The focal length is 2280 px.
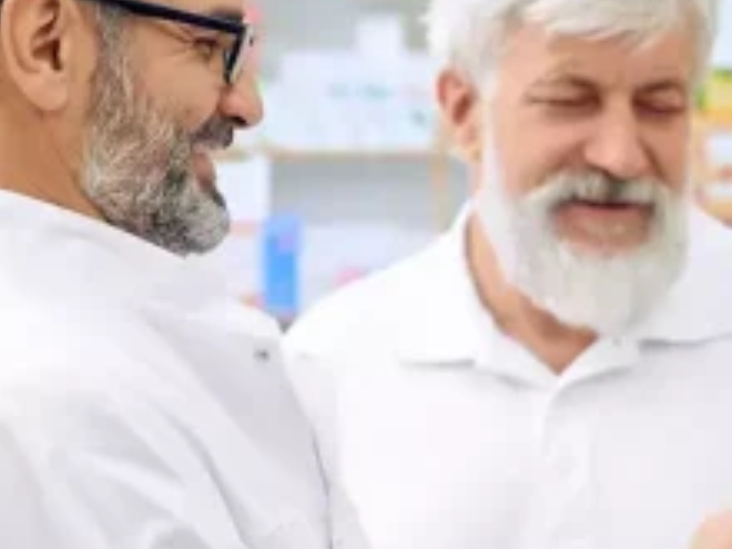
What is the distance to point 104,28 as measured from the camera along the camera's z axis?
1.27m

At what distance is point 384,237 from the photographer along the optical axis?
5.89 meters

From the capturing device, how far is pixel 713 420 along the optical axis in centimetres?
202

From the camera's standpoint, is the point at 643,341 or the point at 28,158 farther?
the point at 643,341

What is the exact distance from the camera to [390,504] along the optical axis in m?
2.03

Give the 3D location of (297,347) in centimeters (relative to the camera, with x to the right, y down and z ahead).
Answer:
(-7, 7, 219)

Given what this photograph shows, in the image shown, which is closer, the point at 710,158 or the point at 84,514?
the point at 84,514

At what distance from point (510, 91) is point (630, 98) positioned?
12 cm

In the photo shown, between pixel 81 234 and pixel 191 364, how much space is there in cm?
10

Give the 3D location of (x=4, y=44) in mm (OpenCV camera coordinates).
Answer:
(-200, -127, 1261)

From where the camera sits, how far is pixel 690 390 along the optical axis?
6.72 feet

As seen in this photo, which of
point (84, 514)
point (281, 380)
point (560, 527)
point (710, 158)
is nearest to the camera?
point (84, 514)

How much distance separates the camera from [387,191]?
20.3 ft

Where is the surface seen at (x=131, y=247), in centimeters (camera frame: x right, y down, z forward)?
(-13, -2, 128)

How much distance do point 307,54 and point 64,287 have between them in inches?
187

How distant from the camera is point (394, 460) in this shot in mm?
2059

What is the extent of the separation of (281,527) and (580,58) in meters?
0.89

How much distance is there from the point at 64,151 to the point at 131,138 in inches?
1.6

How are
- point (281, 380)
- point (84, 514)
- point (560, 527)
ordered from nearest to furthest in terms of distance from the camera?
point (84, 514)
point (281, 380)
point (560, 527)

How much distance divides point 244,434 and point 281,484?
37mm

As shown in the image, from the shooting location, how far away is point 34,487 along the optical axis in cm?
113

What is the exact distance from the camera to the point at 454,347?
82.8 inches
